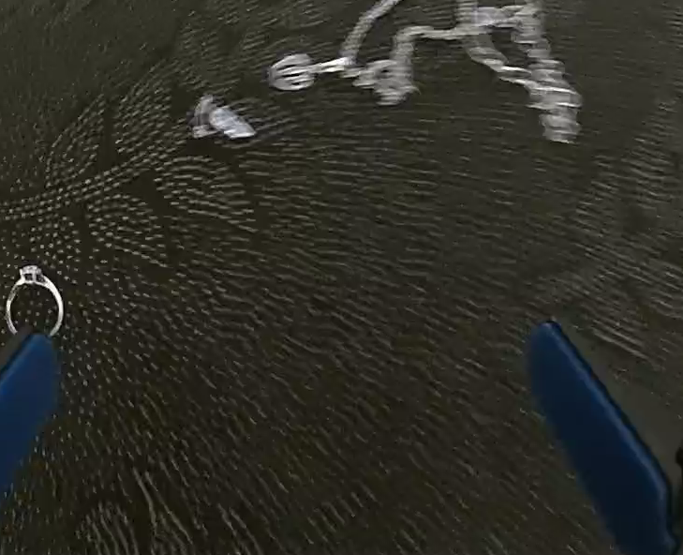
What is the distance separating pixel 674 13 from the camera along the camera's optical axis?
0.614ft

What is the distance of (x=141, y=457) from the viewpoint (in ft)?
0.465

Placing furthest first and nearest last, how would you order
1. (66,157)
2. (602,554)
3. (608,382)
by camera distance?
(66,157), (602,554), (608,382)

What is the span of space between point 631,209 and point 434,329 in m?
0.075

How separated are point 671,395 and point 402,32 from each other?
0.474 feet

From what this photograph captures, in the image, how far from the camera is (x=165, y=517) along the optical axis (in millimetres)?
138

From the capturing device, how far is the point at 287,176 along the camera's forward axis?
6.47 inches

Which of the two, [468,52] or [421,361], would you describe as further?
[468,52]

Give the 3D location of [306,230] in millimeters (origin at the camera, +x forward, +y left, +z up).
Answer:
(160, 10, 13)

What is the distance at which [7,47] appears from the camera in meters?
0.176

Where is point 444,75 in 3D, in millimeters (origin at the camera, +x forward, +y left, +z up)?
(175, -34, 64)

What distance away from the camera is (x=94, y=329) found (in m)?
0.151

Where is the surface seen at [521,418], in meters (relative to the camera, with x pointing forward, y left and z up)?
(0.147, -0.048, -0.039)

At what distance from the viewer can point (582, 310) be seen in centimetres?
15.5

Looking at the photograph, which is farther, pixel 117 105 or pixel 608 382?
pixel 117 105

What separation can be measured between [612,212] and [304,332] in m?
0.099

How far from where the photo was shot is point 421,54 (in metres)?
0.177

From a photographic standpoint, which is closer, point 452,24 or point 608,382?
point 608,382

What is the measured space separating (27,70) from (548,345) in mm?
186

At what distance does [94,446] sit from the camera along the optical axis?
0.465 ft

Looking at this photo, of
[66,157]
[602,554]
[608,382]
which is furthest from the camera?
[66,157]

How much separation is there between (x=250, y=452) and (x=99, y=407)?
43 millimetres

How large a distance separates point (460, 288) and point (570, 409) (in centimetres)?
6.2
